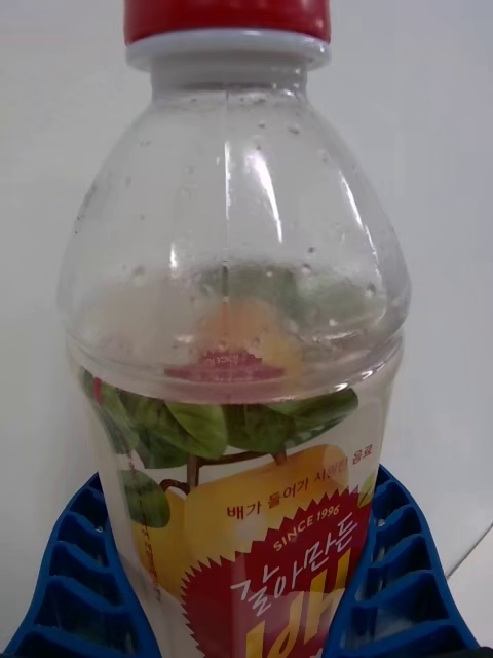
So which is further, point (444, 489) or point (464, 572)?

point (464, 572)

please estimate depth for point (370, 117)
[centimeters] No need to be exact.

approx. 24 cm

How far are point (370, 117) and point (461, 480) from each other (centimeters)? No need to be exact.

approx. 42 cm

